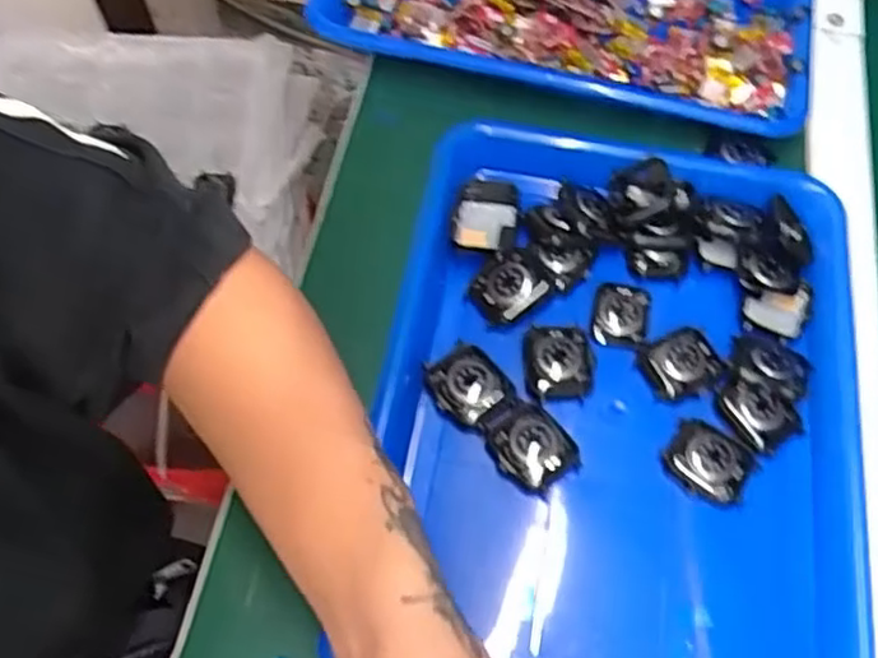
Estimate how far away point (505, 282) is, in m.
0.455
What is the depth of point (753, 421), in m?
0.442
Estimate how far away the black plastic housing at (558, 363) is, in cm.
44.8
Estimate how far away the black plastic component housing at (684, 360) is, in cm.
45.4
